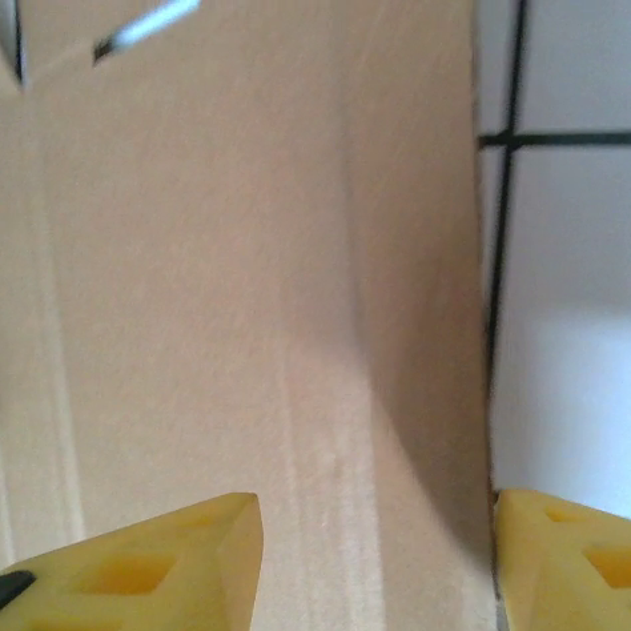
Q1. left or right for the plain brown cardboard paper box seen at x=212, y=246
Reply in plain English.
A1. In the photo, the plain brown cardboard paper box is found to the left of the gripper.

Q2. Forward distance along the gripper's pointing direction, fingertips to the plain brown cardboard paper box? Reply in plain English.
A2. The along-axis distance from the fingertips to the plain brown cardboard paper box works out to 10.7 cm.

